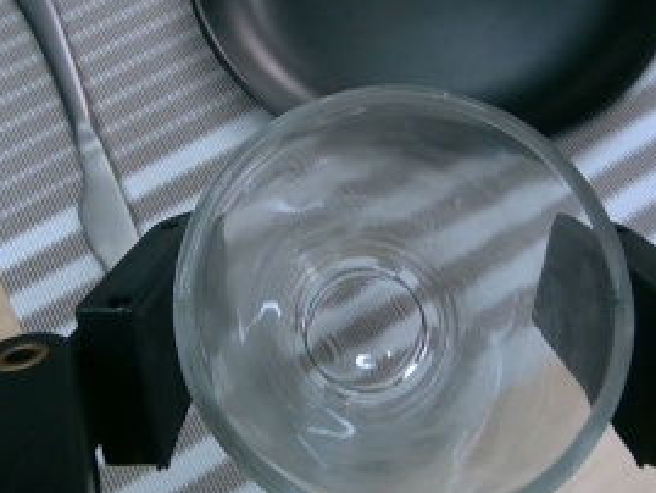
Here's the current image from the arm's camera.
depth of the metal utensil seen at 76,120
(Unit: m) About 0.231 m from the camera.
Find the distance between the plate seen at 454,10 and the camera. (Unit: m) The camera is 0.232 m from the plate seen at 454,10.
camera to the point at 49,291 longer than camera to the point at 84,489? yes
